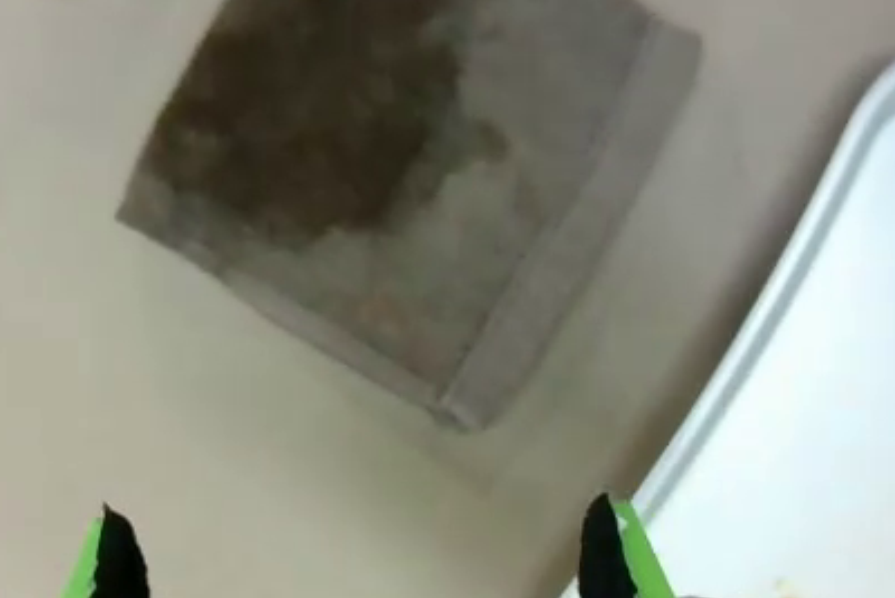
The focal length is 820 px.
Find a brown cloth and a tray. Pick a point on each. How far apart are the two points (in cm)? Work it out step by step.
Brown cloth: pixel (410, 131), depth ≈ 27.8 cm
Tray: pixel (853, 458), depth ≈ 25.0 cm
Gap across the image ≈ 19.9 cm
Depth gap = 27.8 − 25.0 = 2.8 cm
Total distance = √(gap across the image² + depth gap²) = √(19.9² + 2.8²) = 20.1 cm
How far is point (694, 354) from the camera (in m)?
0.267
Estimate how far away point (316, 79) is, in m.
0.285
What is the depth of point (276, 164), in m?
0.290
